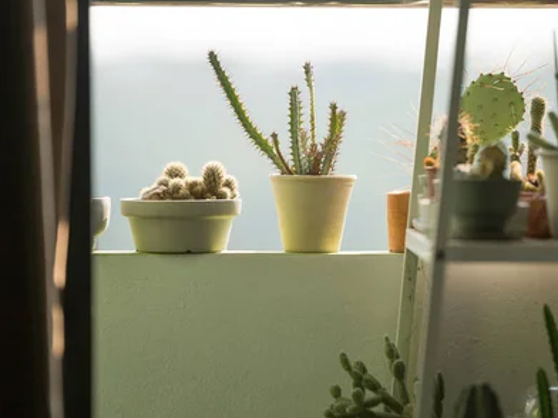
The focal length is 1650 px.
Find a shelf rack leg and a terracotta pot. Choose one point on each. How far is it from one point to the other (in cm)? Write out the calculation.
Shelf rack leg: at (422, 138), depth ≈ 196.3 cm
Terracotta pot: at (397, 219), depth ≈ 203.4 cm
Difference across the image ≈ 10.2 cm
Depth difference = 203.4 - 196.3 = 7.1 cm
Total distance = √(difference across the image² + depth difference²) = √(10.2² + 7.1²) = 12.4 cm
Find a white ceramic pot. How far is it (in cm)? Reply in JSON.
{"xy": [180, 225], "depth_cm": 200.3}
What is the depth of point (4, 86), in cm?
166.1
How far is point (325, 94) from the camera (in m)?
2.089
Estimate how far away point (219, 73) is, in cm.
202.3
